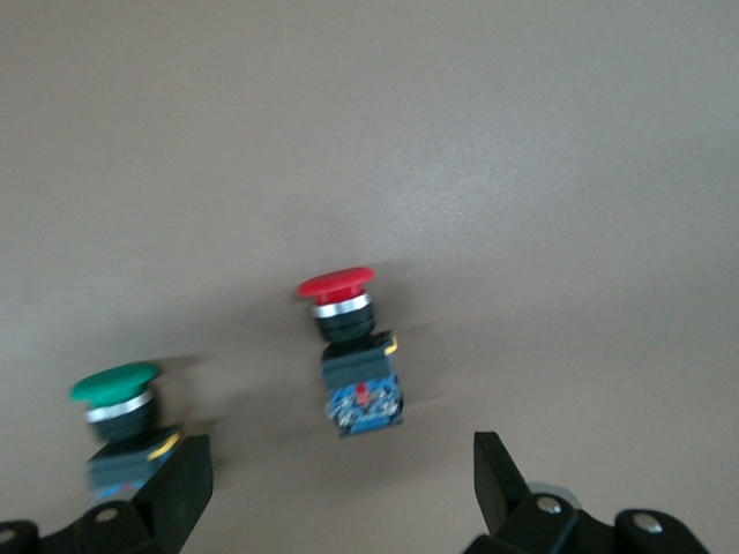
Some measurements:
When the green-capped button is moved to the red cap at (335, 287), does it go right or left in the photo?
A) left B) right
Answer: B
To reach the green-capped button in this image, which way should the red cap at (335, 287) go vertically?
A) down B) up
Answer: A
